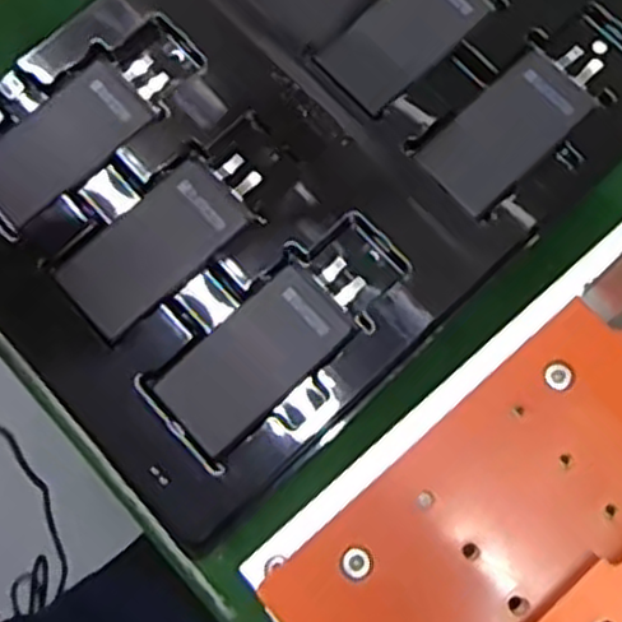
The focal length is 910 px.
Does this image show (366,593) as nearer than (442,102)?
Yes

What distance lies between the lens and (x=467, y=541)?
11.05 inches

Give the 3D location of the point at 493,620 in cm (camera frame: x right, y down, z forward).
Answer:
(5.4, 9.1, 27.4)

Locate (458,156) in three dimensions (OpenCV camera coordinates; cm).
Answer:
(6.8, -7.2, 41.8)

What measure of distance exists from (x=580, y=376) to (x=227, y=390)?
16.7cm

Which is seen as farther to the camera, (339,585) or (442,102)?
(442,102)

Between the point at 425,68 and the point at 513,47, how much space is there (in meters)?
0.044

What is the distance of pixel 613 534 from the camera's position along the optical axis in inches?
10.91

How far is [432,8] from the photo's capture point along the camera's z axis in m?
0.437

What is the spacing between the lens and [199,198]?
1.383 ft

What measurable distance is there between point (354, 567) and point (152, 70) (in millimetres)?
269

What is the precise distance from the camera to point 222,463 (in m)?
0.392

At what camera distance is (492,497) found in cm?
28.4

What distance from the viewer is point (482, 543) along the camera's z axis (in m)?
0.280

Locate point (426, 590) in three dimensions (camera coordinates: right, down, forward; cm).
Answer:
(3.5, 8.3, 27.9)

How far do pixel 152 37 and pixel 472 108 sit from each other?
0.529 feet

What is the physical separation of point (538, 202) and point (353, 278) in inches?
3.61

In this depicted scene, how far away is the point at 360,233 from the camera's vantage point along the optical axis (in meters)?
0.416

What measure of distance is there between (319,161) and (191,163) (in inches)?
5.80

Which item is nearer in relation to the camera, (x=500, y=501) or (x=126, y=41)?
(x=500, y=501)

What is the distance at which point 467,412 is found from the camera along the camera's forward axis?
0.289 metres
